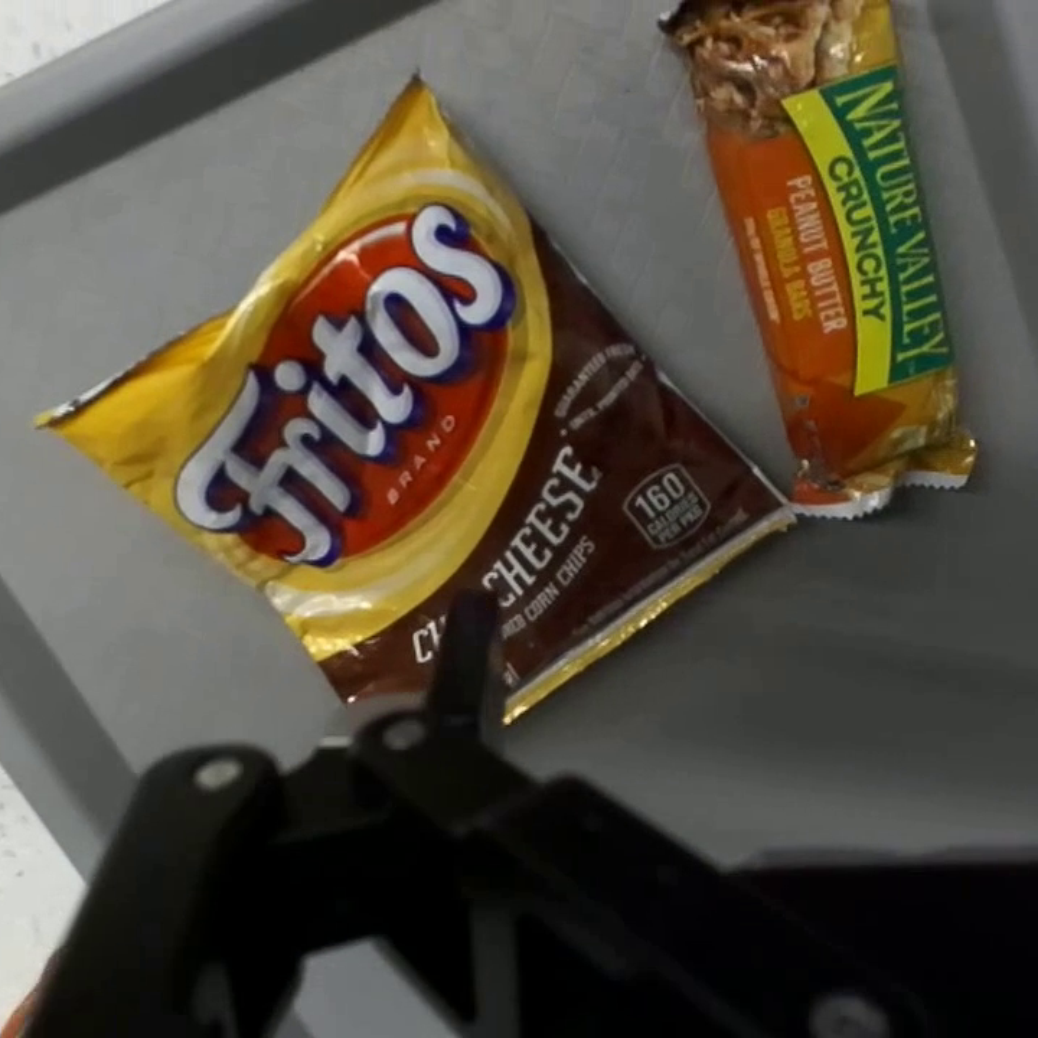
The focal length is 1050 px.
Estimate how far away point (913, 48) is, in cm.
24.1
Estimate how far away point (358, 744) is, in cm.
11.2
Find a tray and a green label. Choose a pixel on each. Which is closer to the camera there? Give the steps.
Tray: pixel (825, 715), depth ~ 29.5 cm
Green label: pixel (849, 117), depth ~ 22.1 cm
Compare the depths: 22.1 < 29.5
Closer to the camera: green label
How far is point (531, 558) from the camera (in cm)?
25.0
